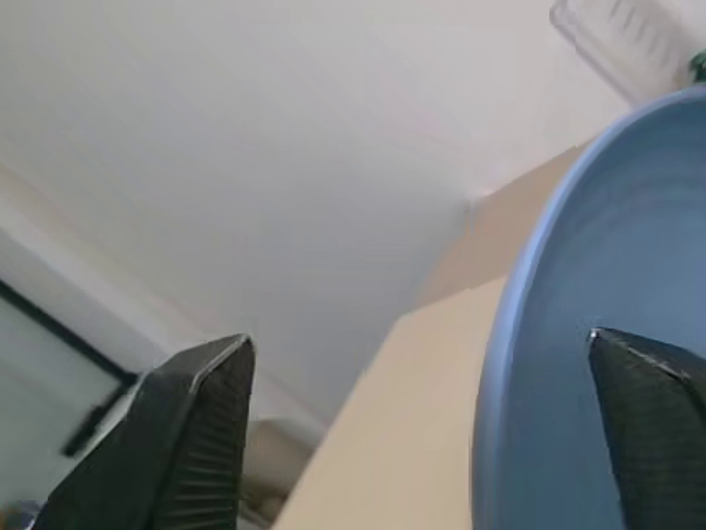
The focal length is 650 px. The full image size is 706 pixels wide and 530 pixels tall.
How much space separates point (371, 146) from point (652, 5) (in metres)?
0.36

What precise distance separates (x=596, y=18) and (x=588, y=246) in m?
0.50

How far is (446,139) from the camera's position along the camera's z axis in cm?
78.3

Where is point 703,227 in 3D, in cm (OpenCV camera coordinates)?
(8.1, -0.9, 15.0)

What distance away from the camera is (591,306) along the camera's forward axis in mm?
124

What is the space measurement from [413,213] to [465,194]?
0.09 m

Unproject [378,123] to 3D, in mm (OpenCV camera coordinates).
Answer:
(32, -172, 806)

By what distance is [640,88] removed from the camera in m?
0.57

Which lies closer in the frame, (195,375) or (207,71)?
(195,375)

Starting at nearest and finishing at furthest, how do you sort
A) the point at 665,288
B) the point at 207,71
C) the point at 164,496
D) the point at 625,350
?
1. the point at 164,496
2. the point at 625,350
3. the point at 665,288
4. the point at 207,71

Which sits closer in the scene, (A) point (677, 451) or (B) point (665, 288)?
(A) point (677, 451)

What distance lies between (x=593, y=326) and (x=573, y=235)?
1.8 cm

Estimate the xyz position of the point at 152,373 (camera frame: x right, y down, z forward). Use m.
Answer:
(-0.025, 0.014, 0.080)

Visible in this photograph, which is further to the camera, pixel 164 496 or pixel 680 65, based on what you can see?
pixel 680 65

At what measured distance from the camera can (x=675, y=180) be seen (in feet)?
0.47

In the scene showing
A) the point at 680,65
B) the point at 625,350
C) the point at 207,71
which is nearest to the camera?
the point at 625,350

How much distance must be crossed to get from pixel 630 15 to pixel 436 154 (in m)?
0.29

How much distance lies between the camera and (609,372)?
9.2 centimetres

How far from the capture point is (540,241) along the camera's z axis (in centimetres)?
10.8

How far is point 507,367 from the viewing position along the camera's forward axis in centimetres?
9.5

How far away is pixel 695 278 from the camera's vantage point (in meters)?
0.15

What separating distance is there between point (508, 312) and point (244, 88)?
32.14 inches

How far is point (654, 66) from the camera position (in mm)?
570
